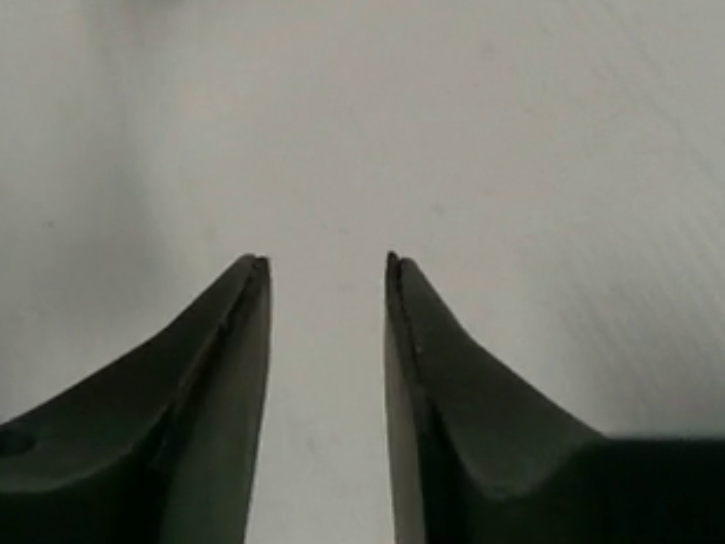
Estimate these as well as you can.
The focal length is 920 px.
Q: whether the spot at pixel 557,87 is farther from the viewer than the spot at pixel 221,209
A: Nope.
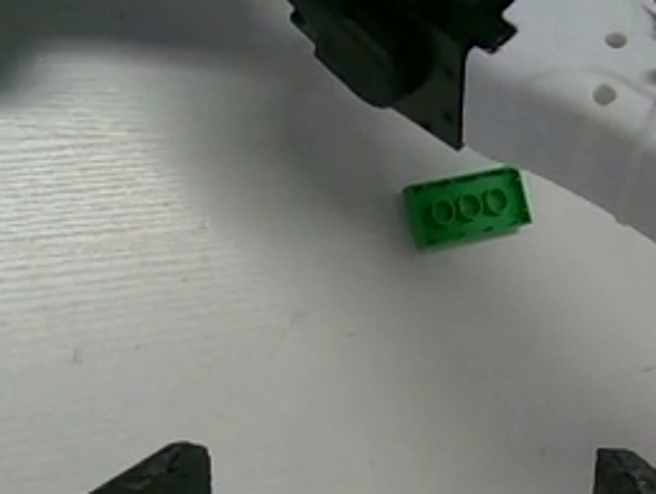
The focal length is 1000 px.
Q: whether the spot at pixel 326,29 is farther from the viewer than the spot at pixel 517,184
A: Nope.
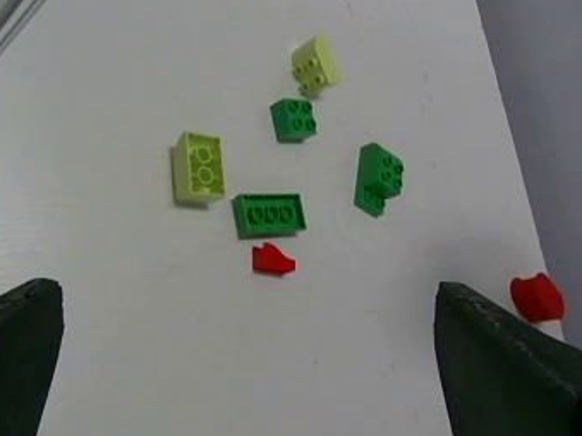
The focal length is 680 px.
Q: whether the spot at pixel 400,333 is farther from the viewer than the spot at pixel 6,138
A: Yep.
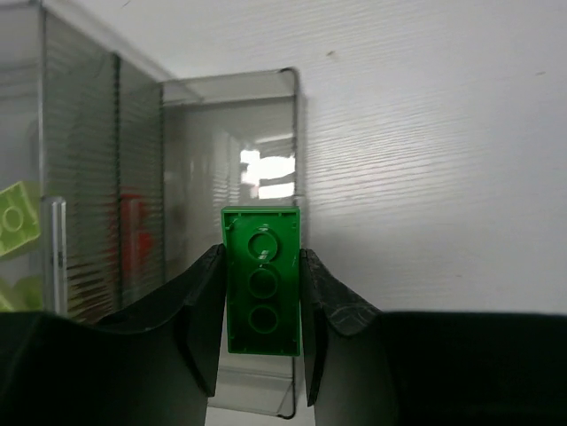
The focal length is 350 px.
Q: whether the spot at pixel 63,294 is farther from the viewer than the spot at pixel 115,308
A: Nope.
